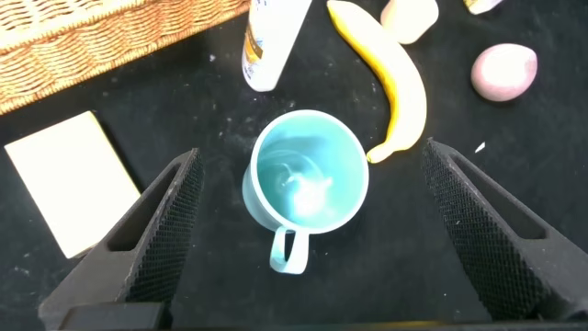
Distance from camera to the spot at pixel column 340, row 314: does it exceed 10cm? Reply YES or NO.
YES
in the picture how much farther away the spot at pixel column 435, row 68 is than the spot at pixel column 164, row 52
8cm
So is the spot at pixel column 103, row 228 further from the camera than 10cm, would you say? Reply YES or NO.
YES
